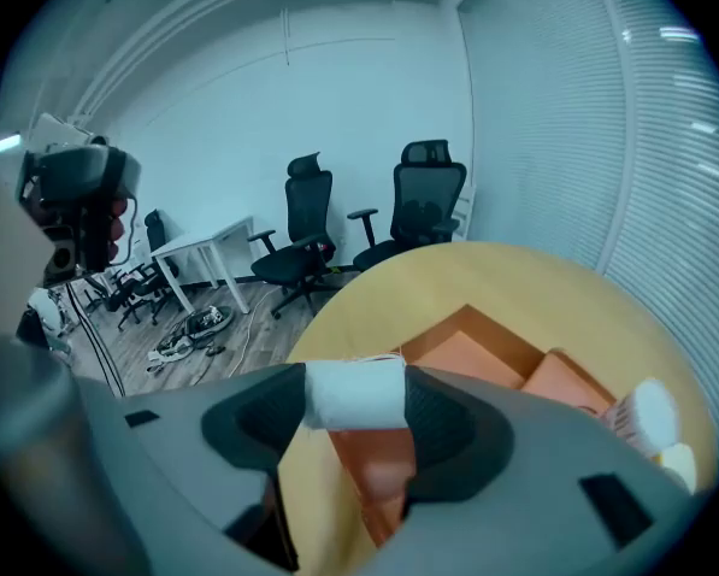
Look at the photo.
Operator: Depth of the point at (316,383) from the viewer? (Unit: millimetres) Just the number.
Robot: 96
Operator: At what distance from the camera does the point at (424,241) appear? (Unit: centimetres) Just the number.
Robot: 123.8
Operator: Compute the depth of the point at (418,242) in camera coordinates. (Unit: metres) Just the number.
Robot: 1.265
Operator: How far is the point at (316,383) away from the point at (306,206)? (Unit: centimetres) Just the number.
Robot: 142.6
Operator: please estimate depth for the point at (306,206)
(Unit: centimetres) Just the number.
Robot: 129.0
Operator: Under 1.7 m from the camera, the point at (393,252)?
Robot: Yes
